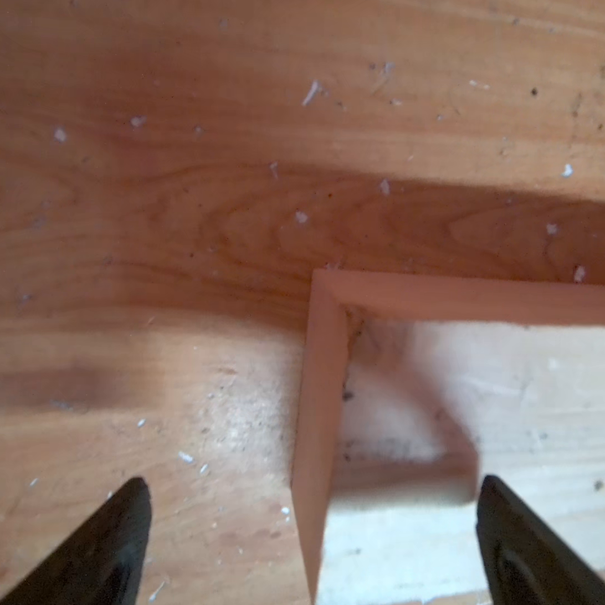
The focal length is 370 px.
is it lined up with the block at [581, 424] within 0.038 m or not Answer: No.
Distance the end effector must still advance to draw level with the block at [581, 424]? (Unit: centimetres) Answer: 1.2
